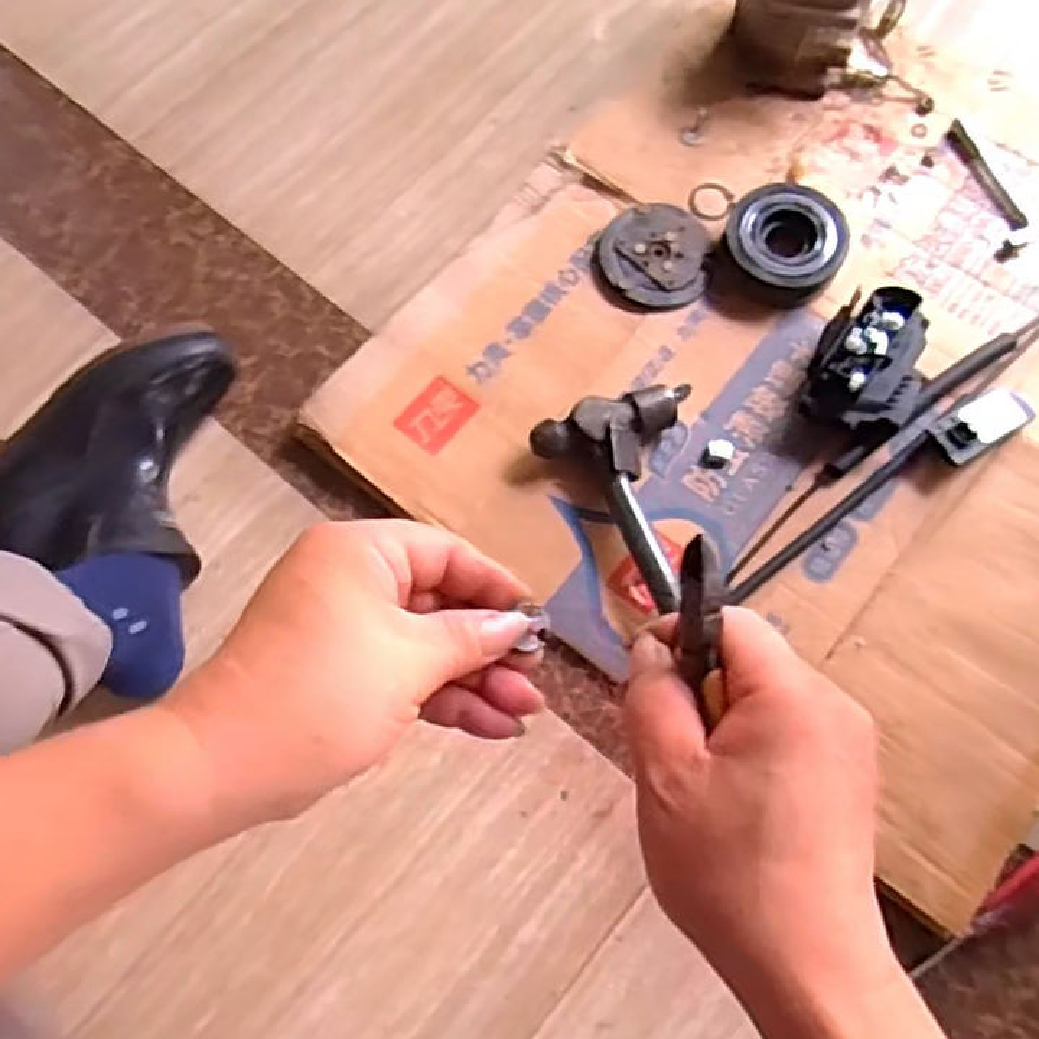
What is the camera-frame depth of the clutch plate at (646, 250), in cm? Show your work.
Edges: (593, 257), (709, 257)
Actual span across the view ~ 10.4 cm
Span in pixels = 709 - 593 = 116 px
Focal length ~ 920 px
Depth = focal length * actual span / span in pixels = 920 * 10.4 / 116 = 82.5 cm
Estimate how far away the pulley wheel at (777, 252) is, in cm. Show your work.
Edges: (722, 245), (849, 245)
Actual span across the view ~ 11.2 cm
Span in pixels = 849 - 722 = 127 px
Depth = focal length * actual span / span in pixels = 920 * 11.2 / 127 = 81.1 cm
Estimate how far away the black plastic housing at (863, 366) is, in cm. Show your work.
Edges: (873, 291), (873, 425)
Actual span across the view ~ 10.9 cm
Span in pixels = 425 - 291 = 134 px
Depth = focal length * actual span / span in pixels = 920 * 10.9 / 134 = 74.8 cm
